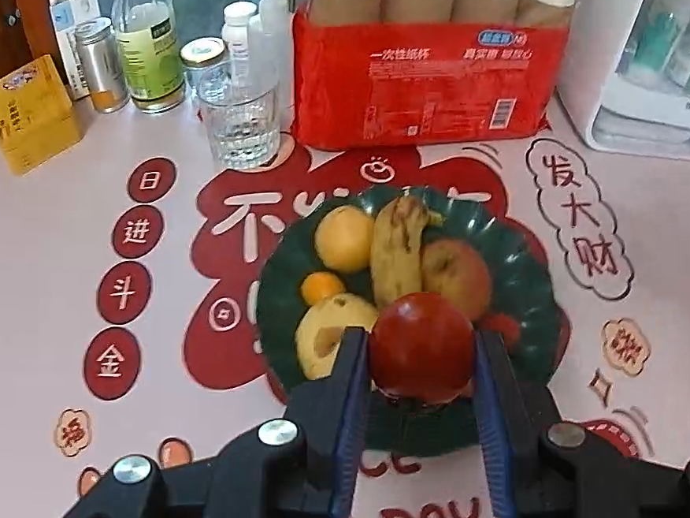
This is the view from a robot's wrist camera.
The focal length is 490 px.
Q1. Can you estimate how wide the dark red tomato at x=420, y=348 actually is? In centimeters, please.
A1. 2.5 centimeters

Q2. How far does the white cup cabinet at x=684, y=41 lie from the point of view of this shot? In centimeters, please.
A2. 44.7 centimeters

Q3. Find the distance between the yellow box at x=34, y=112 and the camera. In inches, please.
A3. 16.7 inches

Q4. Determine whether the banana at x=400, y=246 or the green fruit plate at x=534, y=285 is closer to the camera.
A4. the banana

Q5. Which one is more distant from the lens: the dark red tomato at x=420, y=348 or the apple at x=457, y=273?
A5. the apple

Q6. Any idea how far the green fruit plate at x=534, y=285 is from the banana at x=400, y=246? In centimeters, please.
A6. 13.1 centimeters

